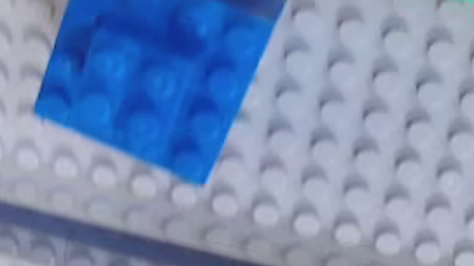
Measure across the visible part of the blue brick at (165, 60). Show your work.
Real span ≈ 3.1 cm
Endpoints: (63, 19), (245, 92)
Apparent span = √((245 - 63)² + (92 - 19)²) = 196 px
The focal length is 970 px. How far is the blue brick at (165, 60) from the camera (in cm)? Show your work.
Distance = focal length · real span / apparent span = 970 · 3.1 / 196 = 15.3 cm
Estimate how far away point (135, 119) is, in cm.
14.8
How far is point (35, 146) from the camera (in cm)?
18.9
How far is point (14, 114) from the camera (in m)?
0.187
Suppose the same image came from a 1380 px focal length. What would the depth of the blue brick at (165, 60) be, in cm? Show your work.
Distance = focal length · real span / apparent span = 1380 · 3.1 / 196 = 21.8 cm
